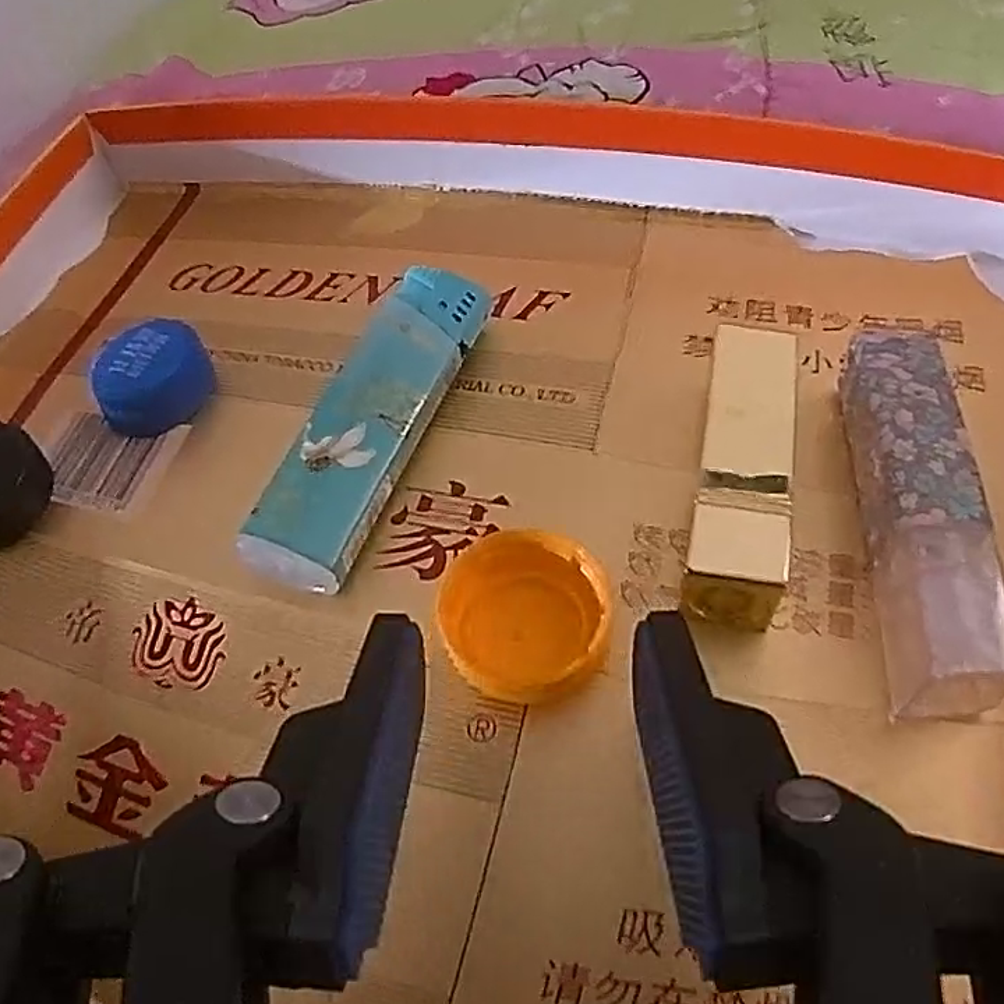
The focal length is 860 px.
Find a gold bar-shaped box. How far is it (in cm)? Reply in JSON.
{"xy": [741, 522], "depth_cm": 14.6}
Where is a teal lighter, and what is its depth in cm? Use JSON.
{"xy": [307, 527], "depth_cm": 15.8}
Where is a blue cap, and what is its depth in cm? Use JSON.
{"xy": [152, 377], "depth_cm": 18.6}
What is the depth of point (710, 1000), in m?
0.112
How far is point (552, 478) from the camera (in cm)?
17.5
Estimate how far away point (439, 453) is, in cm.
18.1
